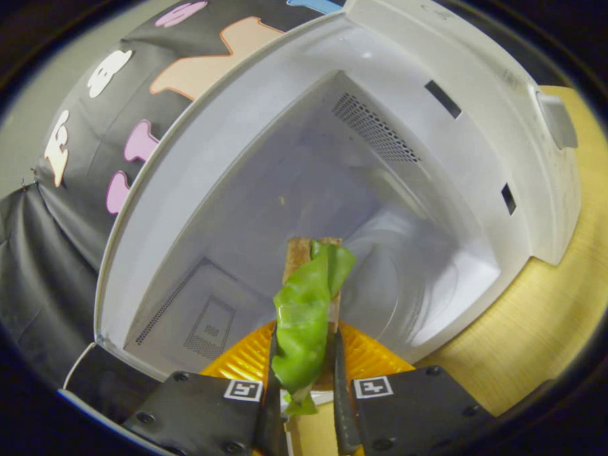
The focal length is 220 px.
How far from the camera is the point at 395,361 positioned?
0.075 meters

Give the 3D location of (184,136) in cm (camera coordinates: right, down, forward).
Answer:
(-4.7, -4.1, 6.8)

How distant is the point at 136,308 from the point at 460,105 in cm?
21.8

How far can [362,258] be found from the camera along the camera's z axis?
26.6cm

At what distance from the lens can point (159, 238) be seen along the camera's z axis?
8.1 cm

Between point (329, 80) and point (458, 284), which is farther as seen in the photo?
point (458, 284)

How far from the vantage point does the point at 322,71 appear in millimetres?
65

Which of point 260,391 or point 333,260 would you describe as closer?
point 260,391

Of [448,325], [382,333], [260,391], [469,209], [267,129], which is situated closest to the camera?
[260,391]

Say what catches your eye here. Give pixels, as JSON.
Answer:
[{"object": "microwave", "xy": [341, 185]}]

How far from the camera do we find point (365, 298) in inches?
8.21

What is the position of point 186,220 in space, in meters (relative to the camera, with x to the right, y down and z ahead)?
(-0.049, -0.004, 0.081)

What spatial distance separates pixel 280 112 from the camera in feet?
0.236

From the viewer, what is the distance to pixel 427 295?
15.5cm

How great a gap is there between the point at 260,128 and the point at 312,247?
90mm

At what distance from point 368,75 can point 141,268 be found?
146 mm

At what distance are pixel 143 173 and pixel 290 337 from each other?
4.14 inches

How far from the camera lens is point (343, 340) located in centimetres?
10.1
